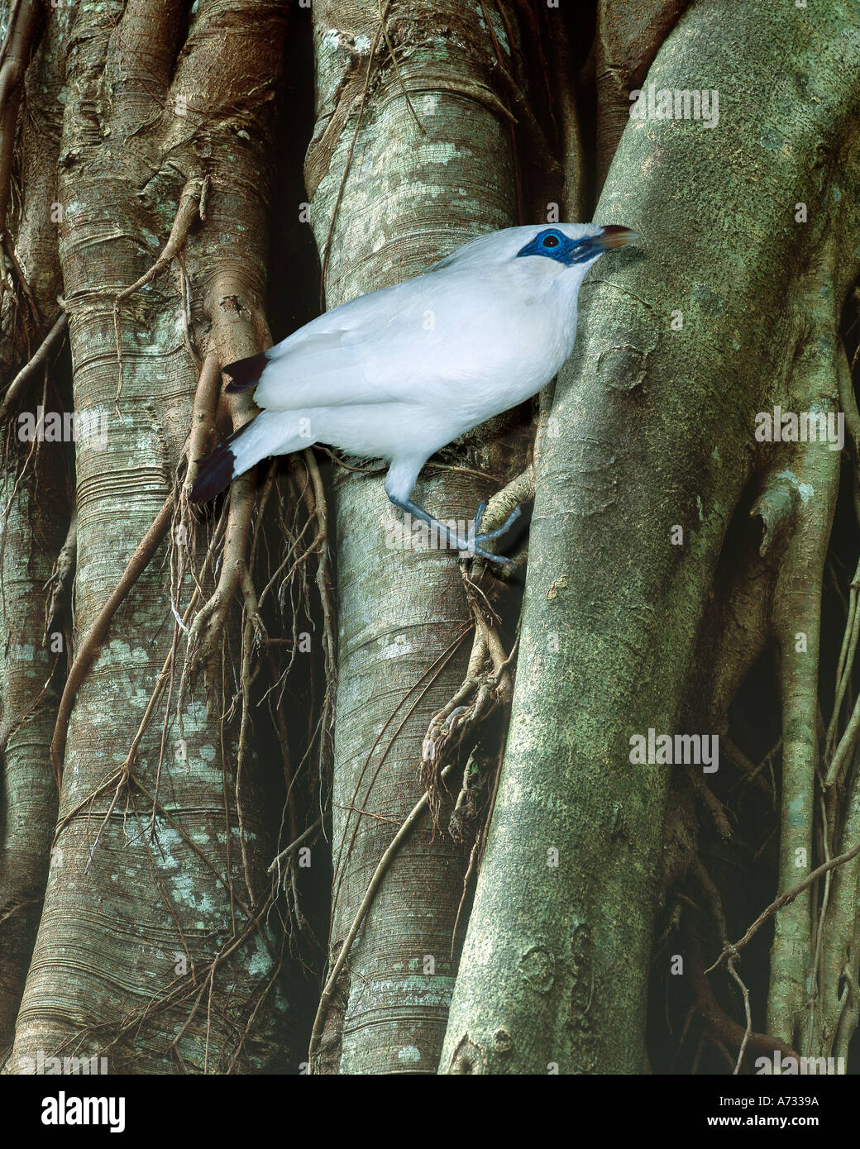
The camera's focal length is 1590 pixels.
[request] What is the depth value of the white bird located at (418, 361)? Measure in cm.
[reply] Looks like 75.9 centimeters.
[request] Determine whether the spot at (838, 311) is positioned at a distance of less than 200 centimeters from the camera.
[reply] yes
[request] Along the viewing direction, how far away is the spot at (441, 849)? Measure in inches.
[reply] About 29.4 inches from the camera.
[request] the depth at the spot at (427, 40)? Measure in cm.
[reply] It's 87.4 centimeters away.
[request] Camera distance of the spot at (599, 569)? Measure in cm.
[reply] It's 74.1 centimeters away.
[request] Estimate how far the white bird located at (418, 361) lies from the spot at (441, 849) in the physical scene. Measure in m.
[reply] I get 0.232 meters.
